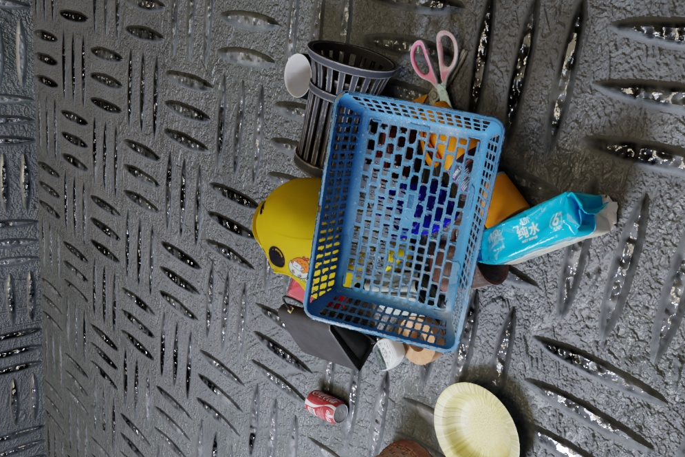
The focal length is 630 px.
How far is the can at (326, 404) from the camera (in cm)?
141.8
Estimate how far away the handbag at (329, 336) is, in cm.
129.9
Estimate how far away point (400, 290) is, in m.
1.149
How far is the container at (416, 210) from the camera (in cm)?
111.4
